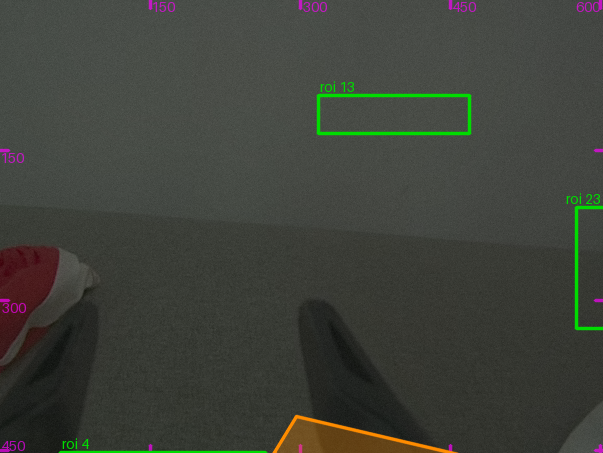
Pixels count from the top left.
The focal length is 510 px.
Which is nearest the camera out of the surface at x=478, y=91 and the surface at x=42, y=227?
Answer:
The surface at x=42, y=227
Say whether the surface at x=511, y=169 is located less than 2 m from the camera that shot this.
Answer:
Yep
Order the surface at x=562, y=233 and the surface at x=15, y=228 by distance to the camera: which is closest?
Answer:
The surface at x=15, y=228
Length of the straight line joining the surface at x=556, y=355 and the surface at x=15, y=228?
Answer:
0.432 m
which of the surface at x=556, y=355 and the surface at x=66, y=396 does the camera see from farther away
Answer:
The surface at x=556, y=355
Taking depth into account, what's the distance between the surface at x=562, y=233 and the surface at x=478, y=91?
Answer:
0.237 m
